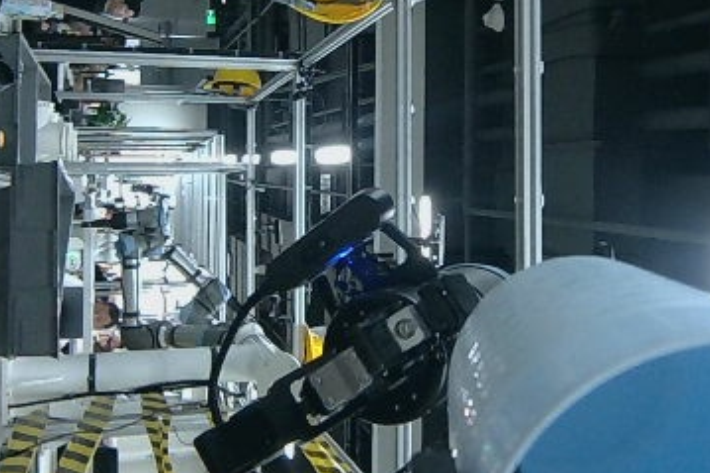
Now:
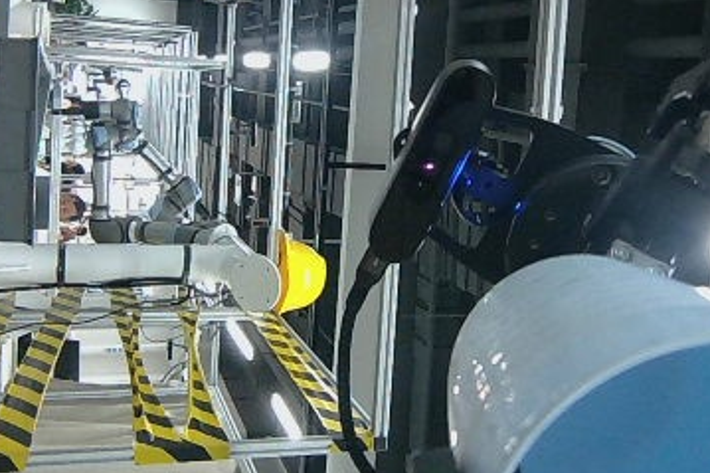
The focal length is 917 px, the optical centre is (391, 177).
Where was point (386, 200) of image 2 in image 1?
moved
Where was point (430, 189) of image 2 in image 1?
moved
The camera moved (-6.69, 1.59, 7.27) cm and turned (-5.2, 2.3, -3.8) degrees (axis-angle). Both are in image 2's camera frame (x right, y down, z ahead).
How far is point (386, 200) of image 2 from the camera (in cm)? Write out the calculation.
In image 1: it moved, so can't triangulate
Estimated depth: about 37.1 cm
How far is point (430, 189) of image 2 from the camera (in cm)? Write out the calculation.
In image 1: it moved, so can't triangulate
Estimated depth: about 36.4 cm
